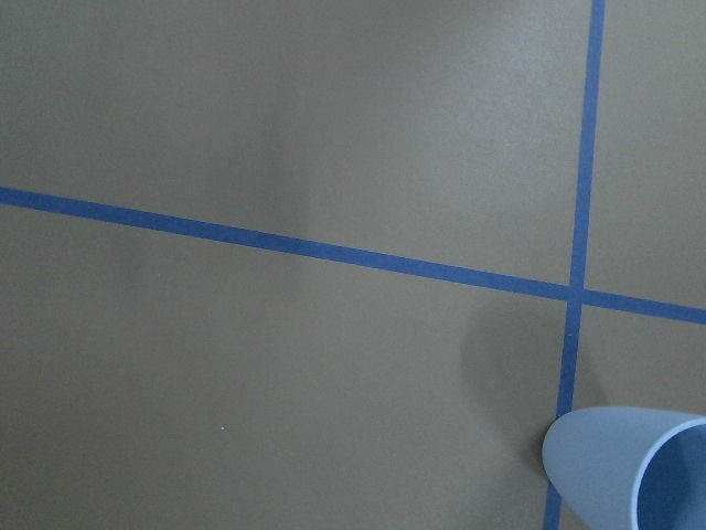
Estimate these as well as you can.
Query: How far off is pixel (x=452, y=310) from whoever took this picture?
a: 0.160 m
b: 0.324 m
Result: b
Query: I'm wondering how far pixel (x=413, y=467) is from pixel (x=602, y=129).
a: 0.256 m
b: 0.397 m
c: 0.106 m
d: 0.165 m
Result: a
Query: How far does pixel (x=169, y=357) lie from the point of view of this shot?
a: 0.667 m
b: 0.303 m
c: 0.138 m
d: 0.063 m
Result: b
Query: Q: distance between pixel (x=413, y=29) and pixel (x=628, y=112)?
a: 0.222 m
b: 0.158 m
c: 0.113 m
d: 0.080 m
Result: b
